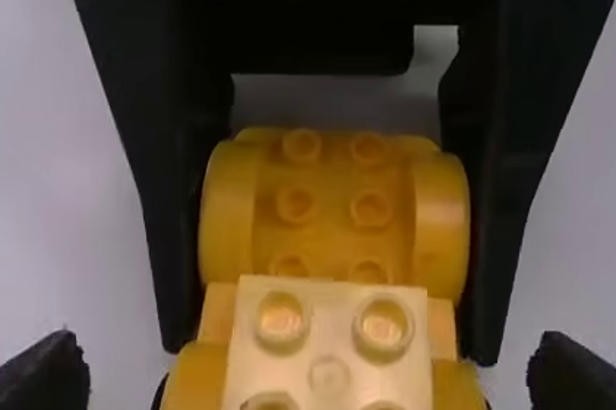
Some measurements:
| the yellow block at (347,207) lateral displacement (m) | right 0.009 |
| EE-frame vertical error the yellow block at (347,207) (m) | up 0.014 |
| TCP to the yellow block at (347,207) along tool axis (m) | 0.027 |
